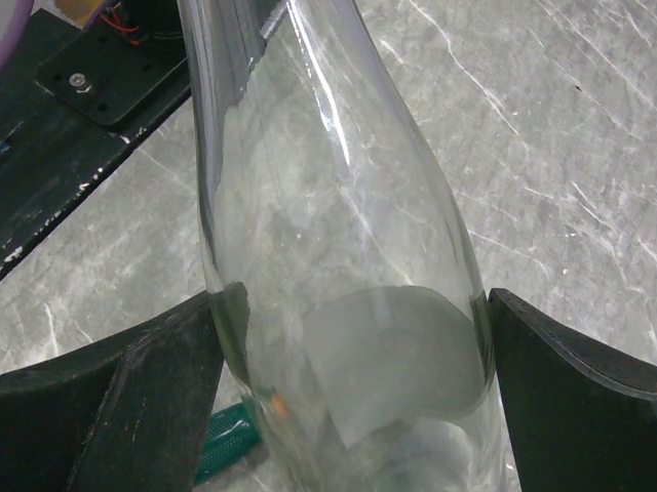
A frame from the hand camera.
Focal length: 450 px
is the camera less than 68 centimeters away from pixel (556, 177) yes
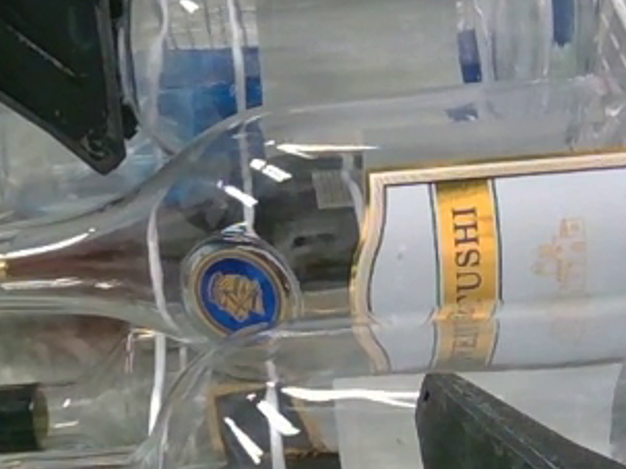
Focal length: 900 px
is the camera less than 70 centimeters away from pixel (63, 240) yes
